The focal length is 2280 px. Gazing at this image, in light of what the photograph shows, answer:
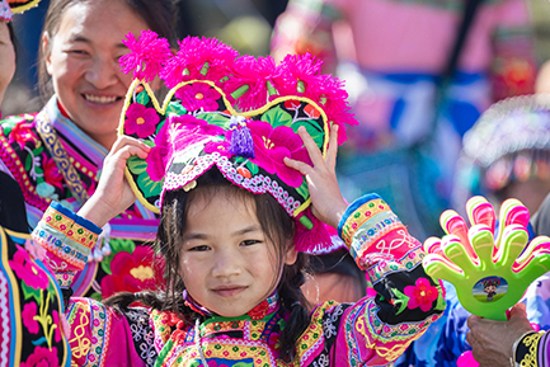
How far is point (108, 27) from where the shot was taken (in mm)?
6775

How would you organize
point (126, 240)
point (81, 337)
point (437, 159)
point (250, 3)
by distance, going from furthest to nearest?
1. point (250, 3)
2. point (437, 159)
3. point (126, 240)
4. point (81, 337)

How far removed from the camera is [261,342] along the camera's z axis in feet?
17.8

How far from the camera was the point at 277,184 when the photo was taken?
5.45 m

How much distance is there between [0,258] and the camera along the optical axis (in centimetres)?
465

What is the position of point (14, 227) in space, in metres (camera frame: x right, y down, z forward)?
(-0.57, 0.10, 5.03)

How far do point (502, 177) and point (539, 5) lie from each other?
1132 centimetres

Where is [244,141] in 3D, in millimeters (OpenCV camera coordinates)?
(-73, -100, 5435)

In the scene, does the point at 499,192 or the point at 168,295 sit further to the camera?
the point at 499,192

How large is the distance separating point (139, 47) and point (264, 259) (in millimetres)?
705

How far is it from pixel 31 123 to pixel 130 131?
1.10 meters

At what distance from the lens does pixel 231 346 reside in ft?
17.6

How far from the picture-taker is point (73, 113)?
22.0 ft

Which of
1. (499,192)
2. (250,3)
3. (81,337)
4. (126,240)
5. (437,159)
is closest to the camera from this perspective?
(81,337)

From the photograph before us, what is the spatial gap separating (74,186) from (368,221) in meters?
1.37

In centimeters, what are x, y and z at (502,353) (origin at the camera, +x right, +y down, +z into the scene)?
(53, 39, 526)

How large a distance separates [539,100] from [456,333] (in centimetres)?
414

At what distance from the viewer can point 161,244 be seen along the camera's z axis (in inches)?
220

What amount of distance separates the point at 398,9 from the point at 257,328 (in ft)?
20.6

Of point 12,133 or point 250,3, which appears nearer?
point 12,133

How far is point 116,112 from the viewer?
22.0ft

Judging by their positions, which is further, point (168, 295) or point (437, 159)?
point (437, 159)

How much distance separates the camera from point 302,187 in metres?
5.53
